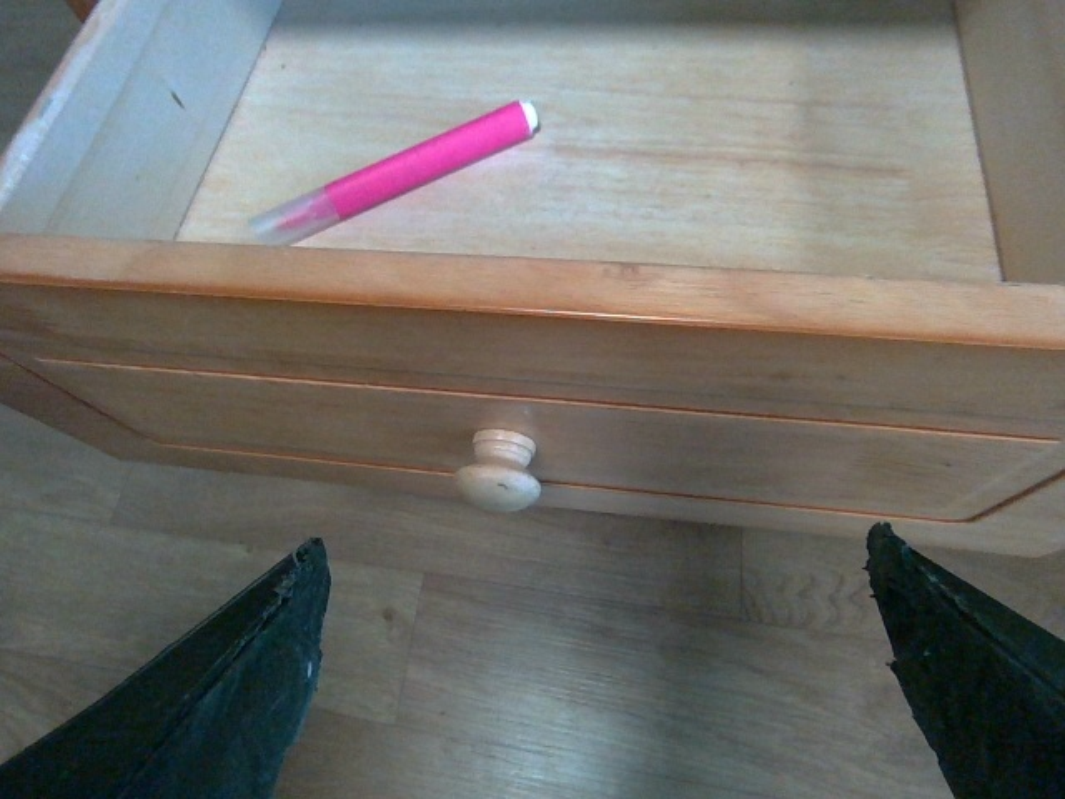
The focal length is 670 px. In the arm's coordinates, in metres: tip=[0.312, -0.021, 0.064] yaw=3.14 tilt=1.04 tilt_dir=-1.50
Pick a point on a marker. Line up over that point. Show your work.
Marker: at (401, 172)
Going straight down, the gripper lands at: (614, 727)
Error right in the image ~ -0.076 m
Error up in the image ~ 0.195 m
Image right, in the arm's axes = (cos(yaw), sin(yaw)) = (cos(3.14), sin(3.14)) = (-1.000, 0.002)
Image up, in the arm's axes = (-sin(yaw), cos(yaw)) = (-0.002, -1.000)
Move = error right * image right + error up * image up = -0.076 * (-1.000, 0.002) + 0.195 * (-0.002, -1.000) = (0.076, -0.195) m
Goal = tip + move = (0.312, -0.021) + (0.076, -0.195) = (0.388, -0.216) m
Distance to move = sqrt(0.076**2 + (-0.195)**2) = 0.209 m
Lined up before the move (within 0.02 m)? 0.209 >= 0.02, so no
